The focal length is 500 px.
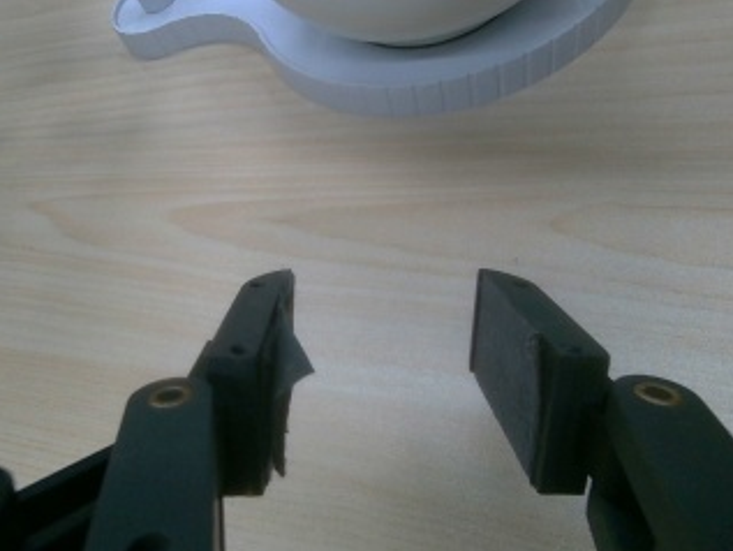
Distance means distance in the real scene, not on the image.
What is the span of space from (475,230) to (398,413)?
64 mm

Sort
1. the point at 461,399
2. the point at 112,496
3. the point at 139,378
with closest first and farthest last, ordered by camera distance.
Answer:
the point at 112,496, the point at 461,399, the point at 139,378

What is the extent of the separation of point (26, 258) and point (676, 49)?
0.886 feet

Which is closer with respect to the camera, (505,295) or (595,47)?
(505,295)

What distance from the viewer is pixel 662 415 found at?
0.217 ft

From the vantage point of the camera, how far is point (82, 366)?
179mm

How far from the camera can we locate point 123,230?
0.206 m

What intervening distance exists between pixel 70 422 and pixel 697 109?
23.5 centimetres

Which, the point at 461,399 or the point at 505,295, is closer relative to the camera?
the point at 505,295

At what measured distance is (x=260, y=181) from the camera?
0.200 m

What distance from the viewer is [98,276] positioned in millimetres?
197

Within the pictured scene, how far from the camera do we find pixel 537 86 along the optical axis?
189 mm

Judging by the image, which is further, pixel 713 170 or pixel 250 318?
pixel 713 170

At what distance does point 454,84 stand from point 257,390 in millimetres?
150

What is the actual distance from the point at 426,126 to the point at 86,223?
151mm

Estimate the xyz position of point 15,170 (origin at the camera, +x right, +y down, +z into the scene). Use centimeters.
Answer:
(-17.8, -5.3, 24.4)

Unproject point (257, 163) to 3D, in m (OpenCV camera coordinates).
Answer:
(-0.045, -0.046, 0.205)

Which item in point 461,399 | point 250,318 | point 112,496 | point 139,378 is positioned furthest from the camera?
point 139,378

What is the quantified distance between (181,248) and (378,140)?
0.287 feet

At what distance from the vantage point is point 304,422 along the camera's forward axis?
150 millimetres

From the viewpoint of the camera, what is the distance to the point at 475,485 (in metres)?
0.132

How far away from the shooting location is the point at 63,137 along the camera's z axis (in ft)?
0.810

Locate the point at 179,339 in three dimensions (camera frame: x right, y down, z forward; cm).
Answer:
(-6.6, 2.2, 17.4)
